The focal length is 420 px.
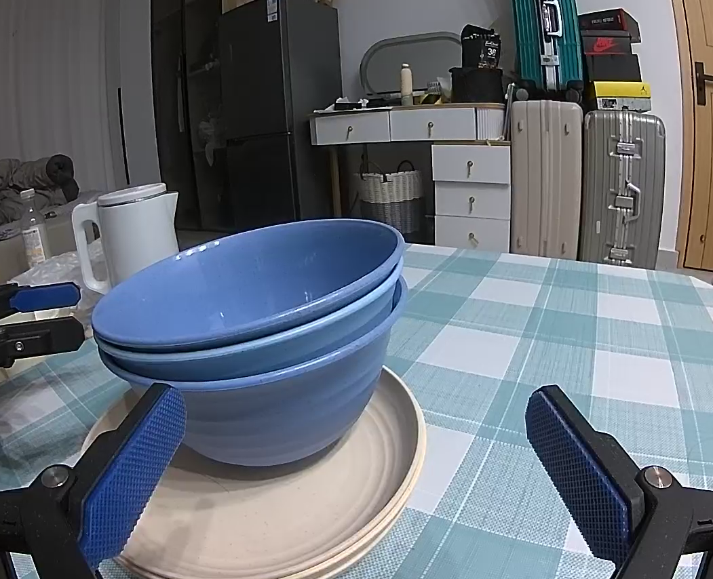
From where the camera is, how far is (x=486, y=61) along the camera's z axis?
4.750 feet

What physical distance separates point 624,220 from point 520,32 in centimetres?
84.9

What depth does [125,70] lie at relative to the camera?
2.44 metres

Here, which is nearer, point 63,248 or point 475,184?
point 63,248

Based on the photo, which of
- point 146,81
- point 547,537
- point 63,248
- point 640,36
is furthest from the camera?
point 146,81

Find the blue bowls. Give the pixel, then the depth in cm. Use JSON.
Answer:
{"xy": [260, 328], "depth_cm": 13.2}

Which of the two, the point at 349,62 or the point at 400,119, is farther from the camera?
the point at 349,62

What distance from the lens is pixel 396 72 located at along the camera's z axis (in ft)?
6.41

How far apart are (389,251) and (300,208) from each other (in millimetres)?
1897

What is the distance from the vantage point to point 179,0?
200.7 centimetres

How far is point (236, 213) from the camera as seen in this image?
89.68 inches

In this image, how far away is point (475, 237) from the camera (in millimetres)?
1714

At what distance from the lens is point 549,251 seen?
5.126 feet

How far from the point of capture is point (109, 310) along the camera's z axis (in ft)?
0.63

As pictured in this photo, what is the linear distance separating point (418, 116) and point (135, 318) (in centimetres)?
164.4

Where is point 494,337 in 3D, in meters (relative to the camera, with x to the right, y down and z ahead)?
(0.127, 0.045, 0.366)

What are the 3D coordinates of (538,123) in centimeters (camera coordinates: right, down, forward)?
(70.1, -63.4, 139.4)

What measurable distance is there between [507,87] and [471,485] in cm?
168.3
